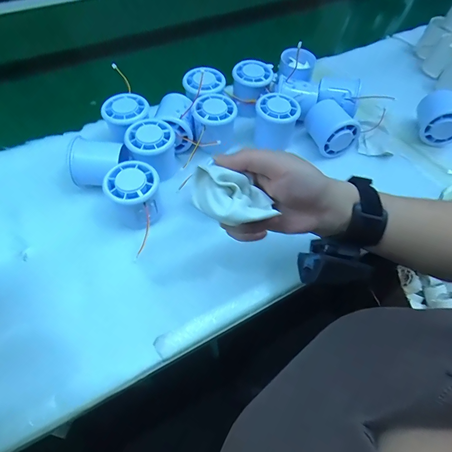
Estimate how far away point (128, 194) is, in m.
0.32
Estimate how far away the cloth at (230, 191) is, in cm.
22.9
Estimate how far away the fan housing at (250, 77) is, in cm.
44.2
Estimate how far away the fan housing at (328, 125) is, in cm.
42.1
